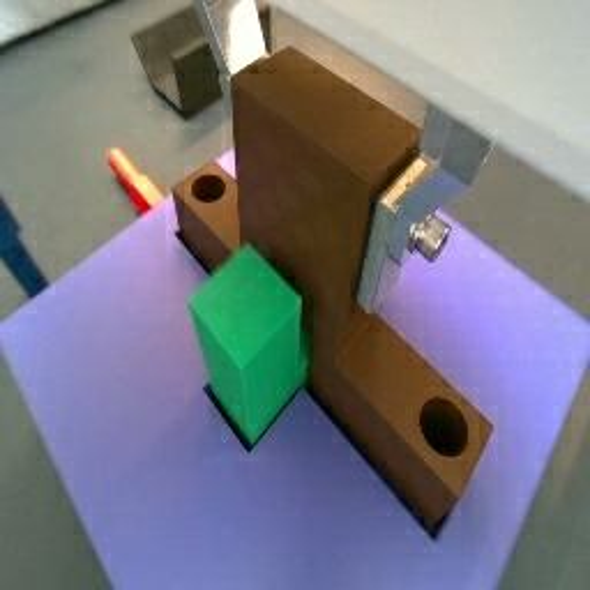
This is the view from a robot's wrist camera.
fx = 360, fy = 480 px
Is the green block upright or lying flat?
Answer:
The green block is standing upright.
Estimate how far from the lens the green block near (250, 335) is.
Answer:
about 12.5cm
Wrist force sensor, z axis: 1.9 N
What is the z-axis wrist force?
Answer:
1.9 N
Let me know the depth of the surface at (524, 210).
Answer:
about 30.6cm
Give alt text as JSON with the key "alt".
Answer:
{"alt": "A gripper holding a brown block with two holes in its base, next to a green block on a purple-lit board"}
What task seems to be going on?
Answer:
Assembling blocks on a slotted board
